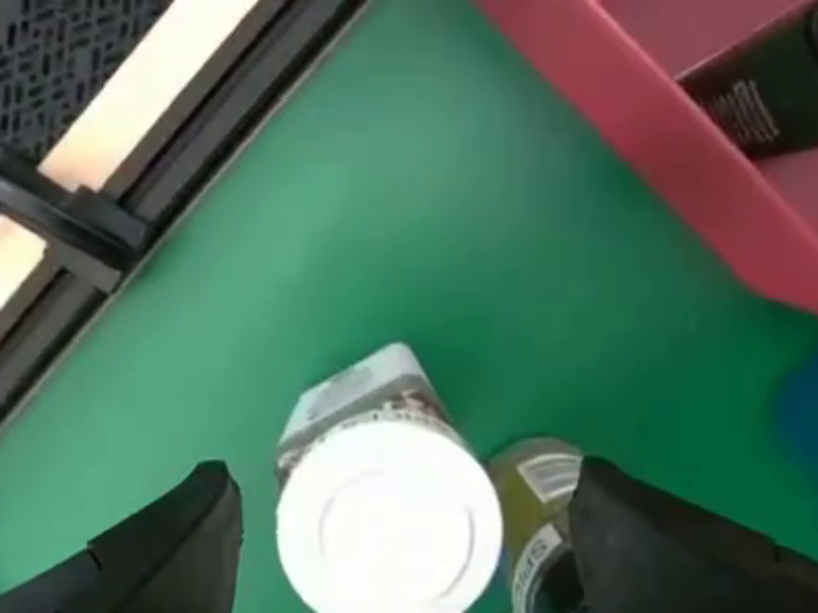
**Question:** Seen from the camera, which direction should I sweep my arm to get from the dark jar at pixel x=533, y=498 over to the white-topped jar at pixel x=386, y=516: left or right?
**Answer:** Left.

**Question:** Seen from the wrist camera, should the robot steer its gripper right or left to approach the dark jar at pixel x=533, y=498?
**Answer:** Right.

